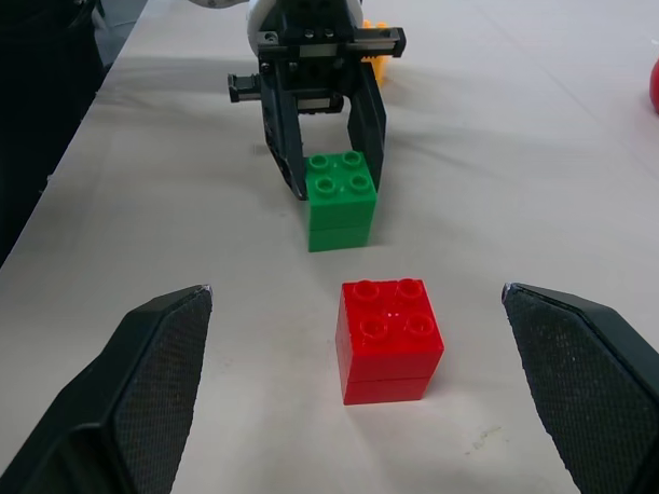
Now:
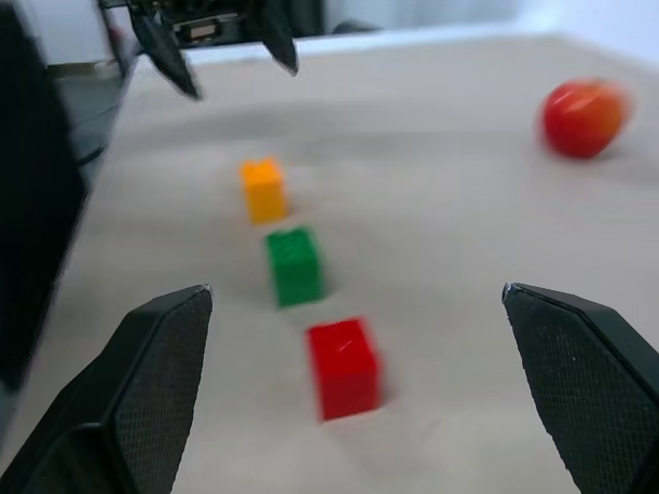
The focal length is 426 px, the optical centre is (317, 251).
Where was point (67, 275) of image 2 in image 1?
[69, 179]
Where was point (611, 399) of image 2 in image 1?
on the gripper
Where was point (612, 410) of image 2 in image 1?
on the gripper
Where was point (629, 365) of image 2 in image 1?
on the gripper
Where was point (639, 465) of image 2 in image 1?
on the gripper
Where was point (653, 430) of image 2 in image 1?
on the gripper
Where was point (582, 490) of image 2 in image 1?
on the gripper
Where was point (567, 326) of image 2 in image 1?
on the gripper
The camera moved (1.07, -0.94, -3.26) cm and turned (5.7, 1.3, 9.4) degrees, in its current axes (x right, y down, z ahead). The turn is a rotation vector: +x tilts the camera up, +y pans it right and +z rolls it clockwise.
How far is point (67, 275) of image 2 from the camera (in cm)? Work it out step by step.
Match in image 1: (69, 179)
Lens distortion: small
Corrected for the turn = (69, 179) rotated by (-5.7, -1.3, -9.4) degrees = (53, 263)
Parallax in x = 53 - 67 = -14 px
Pixels from centre = 53 - 317 = -264 px
Depth = (focal length * move right - pixels from centre * move ahead) / parallax = (426 * 1.07 - (-264) * (-3.26)) / (-14) = (455.82 - 860.64) / (-14) = -404.82 / (-14) = 28.9 cm
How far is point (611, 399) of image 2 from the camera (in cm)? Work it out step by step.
Match in image 1: it moves with the camera, so can't triangulate
Depth by eye ≈ 6.6 cm
